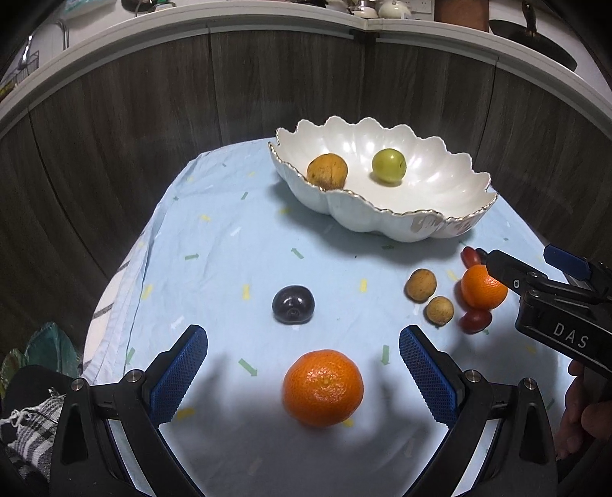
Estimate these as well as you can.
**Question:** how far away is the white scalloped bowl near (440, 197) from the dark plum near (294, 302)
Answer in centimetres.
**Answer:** 26.0 centimetres

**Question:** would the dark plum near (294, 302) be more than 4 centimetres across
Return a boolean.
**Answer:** False

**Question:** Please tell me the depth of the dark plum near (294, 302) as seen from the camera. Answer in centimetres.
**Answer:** 15.7 centimetres

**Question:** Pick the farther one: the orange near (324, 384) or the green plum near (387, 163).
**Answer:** The green plum

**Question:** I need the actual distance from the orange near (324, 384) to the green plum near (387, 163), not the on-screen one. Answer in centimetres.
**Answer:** 27.1 centimetres

